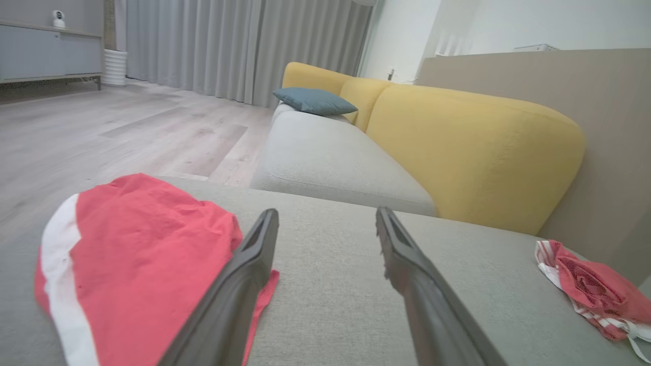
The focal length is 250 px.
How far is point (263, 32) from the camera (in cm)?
317.6
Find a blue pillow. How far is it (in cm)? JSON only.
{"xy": [311, 100], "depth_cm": 166.3}
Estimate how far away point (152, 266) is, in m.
0.231
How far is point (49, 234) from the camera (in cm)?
24.5
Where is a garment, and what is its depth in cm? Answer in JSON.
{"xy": [139, 244], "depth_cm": 24.0}
